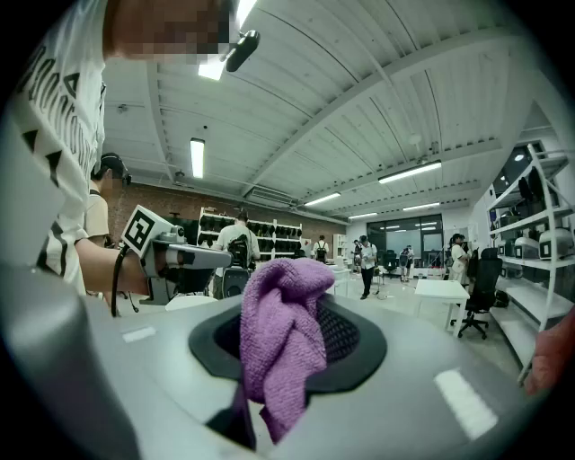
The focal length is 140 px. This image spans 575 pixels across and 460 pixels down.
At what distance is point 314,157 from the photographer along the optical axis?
2.47 meters

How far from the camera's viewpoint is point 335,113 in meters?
1.25

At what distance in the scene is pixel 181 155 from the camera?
2220mm

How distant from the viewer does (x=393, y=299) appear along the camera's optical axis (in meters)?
2.58

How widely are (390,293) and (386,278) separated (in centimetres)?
196.2

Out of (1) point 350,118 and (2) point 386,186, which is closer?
(1) point 350,118

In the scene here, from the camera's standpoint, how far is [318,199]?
3756 millimetres

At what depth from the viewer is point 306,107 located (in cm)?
139.4

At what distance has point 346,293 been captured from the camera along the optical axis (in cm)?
263.5

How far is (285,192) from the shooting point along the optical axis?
4253mm

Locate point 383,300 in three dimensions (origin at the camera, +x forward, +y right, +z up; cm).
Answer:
(261.8, 219.8, -179.5)

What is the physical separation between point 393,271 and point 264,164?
644.5cm

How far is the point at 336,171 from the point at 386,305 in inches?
126.79

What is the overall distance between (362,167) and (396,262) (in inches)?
182.13

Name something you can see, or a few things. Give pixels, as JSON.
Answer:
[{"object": "bunched purple cloth", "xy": [278, 356]}]

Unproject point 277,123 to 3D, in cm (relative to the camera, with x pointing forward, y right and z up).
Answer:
(168.1, -20.7, 148.8)

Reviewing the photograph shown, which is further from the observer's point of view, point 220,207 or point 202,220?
point 220,207

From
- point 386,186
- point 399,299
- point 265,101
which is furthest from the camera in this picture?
point 386,186
